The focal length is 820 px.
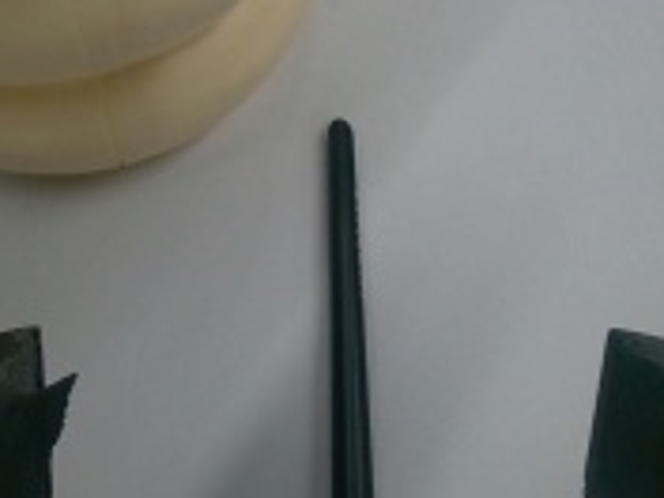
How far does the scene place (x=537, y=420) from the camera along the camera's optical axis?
163 millimetres

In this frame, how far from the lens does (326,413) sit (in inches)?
6.23

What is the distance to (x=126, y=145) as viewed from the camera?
154 millimetres

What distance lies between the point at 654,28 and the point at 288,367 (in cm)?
11.3

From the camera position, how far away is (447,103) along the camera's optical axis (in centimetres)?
18.3

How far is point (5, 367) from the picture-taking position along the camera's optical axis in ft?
0.278

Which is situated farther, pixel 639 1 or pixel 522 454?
pixel 639 1

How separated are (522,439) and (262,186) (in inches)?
2.86

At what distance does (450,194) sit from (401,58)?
3.3cm

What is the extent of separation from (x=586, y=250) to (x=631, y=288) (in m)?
0.012

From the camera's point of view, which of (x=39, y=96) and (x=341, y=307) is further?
(x=341, y=307)

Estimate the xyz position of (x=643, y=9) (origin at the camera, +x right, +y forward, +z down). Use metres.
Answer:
(0.069, 0.196, -0.053)

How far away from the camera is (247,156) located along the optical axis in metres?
0.174

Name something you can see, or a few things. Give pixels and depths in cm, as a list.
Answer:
- cream cup (20, 5): 11.3 cm

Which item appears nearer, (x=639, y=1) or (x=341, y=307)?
(x=341, y=307)

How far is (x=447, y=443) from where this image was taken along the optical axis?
159mm

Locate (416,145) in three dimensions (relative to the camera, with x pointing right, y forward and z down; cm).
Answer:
(1.7, 17.9, -2.2)

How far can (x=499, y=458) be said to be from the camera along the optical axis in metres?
0.159
